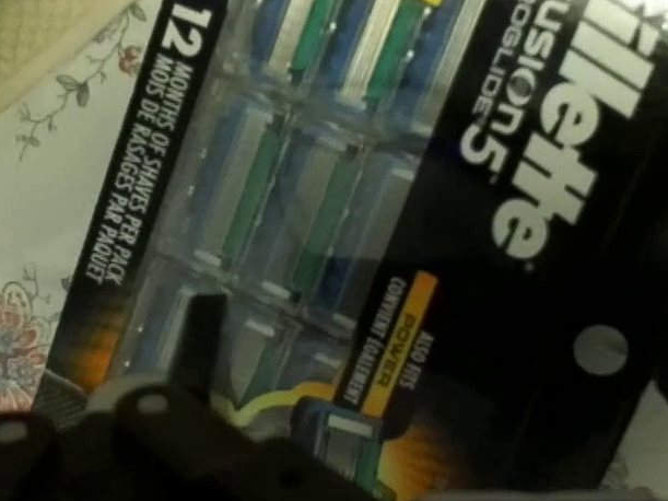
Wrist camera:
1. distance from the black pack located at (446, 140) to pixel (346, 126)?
roughly 0.9 inches
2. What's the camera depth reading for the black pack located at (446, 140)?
roughly 6.7 inches
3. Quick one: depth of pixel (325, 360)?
roughly 7.3 inches
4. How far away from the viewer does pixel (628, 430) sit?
roughly 7.3 inches
